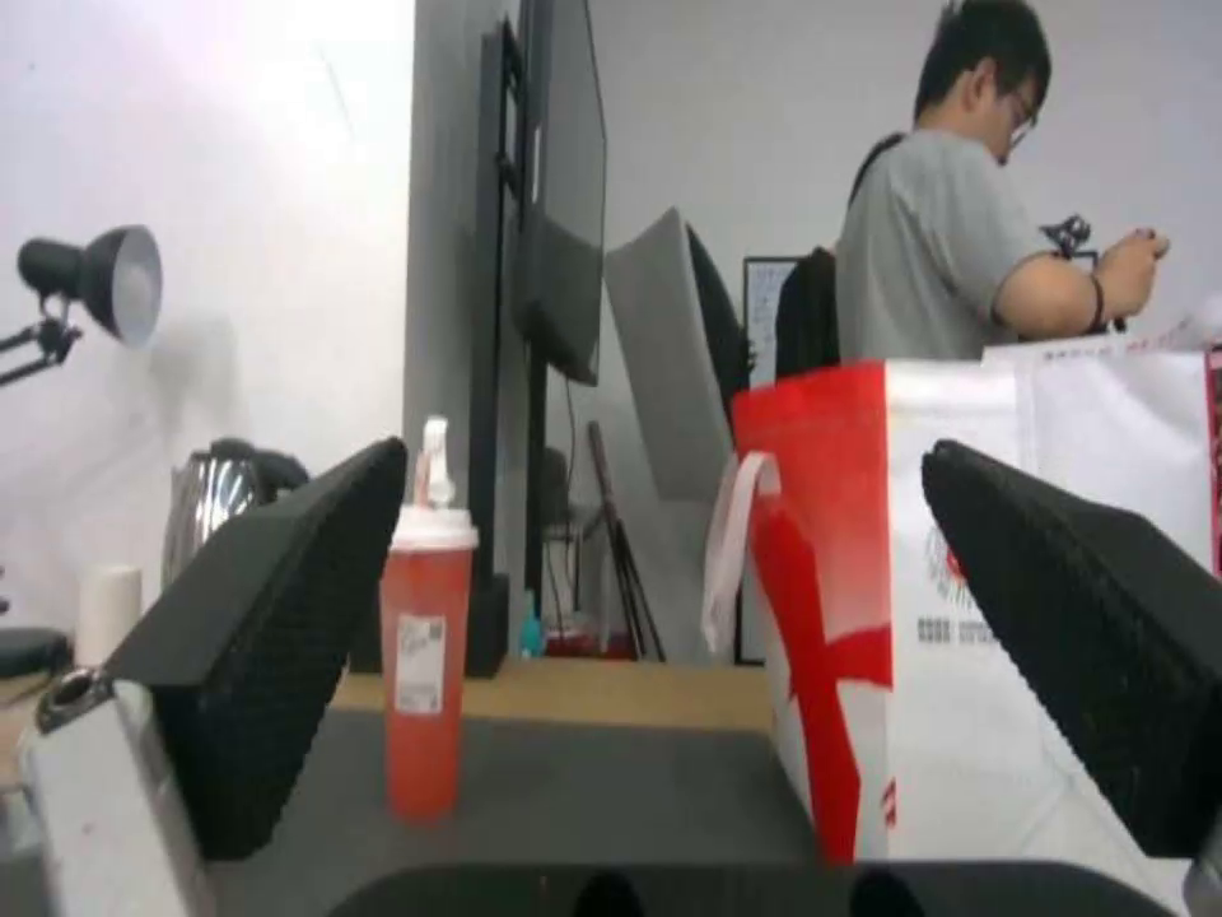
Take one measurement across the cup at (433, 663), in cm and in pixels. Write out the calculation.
Physical size ≈ 6.4 cm
Endpoints: (384, 660), (464, 666)
Size in the image = √((464 - 384)² + (666 - 660)²) = 80 px
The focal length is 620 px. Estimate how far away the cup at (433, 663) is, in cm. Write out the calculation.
Depth = focal length × physical size / size in the image = 620 × 6.4 / 80 = 49.6 cm
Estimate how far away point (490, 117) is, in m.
1.036
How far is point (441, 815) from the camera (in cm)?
51.4
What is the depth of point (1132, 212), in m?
2.867
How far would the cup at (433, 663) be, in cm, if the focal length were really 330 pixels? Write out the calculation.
Depth = focal length × physical size / size in the image = 330 × 6.4 / 80 = 26.4 cm
